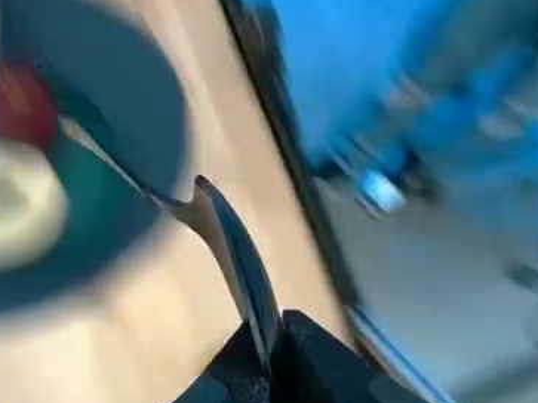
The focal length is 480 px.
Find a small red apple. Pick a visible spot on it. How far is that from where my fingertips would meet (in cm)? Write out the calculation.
Where the fingertips would meet: pixel (272, 329), depth ≈ 11.0 cm
Small red apple: pixel (18, 113), depth ≈ 39.3 cm
Forward = object depth - fingertip depth = 39.3 - 11.0 = 28.3 cm
Right of the fingertips ≈ -18.3 cm
Down from the fingertips ≈ -12.8 cm
Total distance = √(forward² + right² + down²) = √(28.3² + (-18.3)² + (-12.8)²) = 36.1 cm
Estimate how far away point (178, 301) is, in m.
0.467
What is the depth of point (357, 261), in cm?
50.8
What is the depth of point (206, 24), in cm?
55.0
